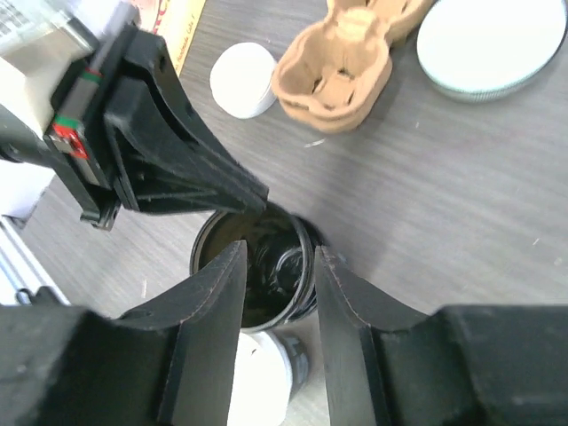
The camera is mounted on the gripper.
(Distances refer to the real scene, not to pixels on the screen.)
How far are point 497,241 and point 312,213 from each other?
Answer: 0.178 m
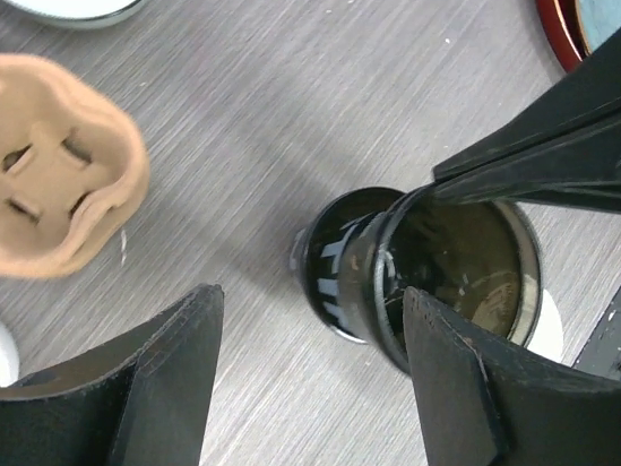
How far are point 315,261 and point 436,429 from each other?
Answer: 0.136 m
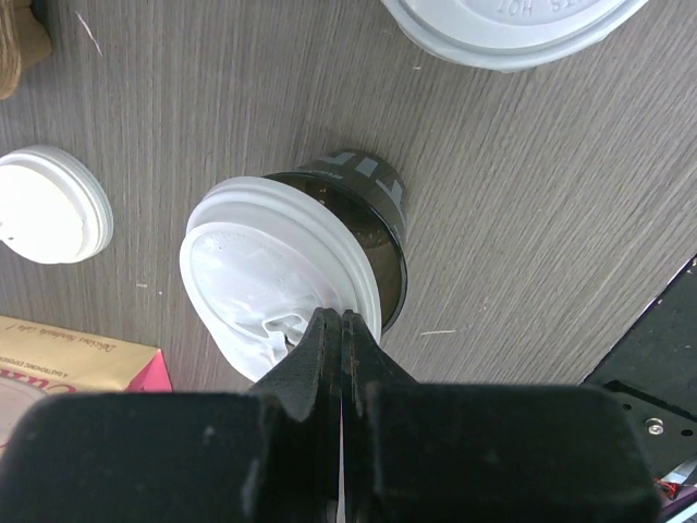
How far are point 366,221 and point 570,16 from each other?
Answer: 0.088 m
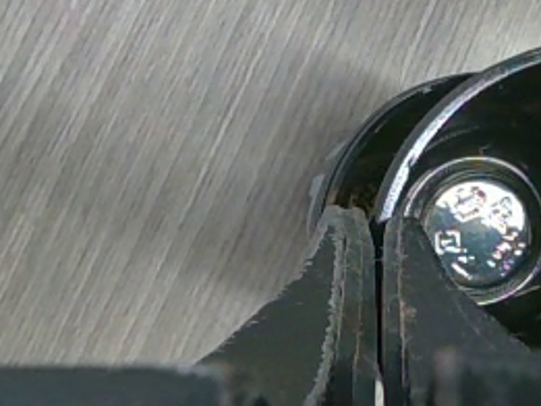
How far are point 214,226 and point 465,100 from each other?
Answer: 0.168 m
